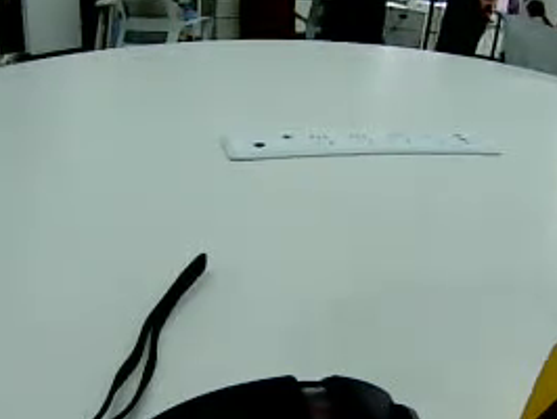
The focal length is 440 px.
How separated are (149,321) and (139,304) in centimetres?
2.2

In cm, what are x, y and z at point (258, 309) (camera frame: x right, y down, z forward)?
(-1.0, 5.0, 22.0)

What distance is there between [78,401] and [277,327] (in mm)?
101

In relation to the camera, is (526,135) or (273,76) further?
(273,76)

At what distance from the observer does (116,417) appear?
0.155 m

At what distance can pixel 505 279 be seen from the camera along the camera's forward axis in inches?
9.94

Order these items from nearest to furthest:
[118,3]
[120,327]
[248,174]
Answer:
[120,327]
[248,174]
[118,3]

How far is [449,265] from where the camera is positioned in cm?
26.3

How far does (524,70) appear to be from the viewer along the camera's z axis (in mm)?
1078

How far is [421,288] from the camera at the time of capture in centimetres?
24.1

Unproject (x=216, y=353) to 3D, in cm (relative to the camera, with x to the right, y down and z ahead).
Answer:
(-2.9, 6.5, 19.4)

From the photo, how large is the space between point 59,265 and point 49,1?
5.401 m

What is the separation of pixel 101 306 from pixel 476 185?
317 mm

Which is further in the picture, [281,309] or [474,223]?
[474,223]

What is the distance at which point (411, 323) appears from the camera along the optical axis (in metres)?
0.217

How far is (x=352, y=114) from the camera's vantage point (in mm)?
496

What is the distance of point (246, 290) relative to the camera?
0.232m

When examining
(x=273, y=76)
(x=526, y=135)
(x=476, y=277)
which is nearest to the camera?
(x=476, y=277)

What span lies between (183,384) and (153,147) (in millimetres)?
257

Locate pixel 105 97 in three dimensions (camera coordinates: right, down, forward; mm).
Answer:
(-221, -149, 527)

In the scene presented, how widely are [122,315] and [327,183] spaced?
19.3 centimetres

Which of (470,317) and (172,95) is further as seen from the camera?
(172,95)

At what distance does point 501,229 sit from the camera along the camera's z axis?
1.000 feet
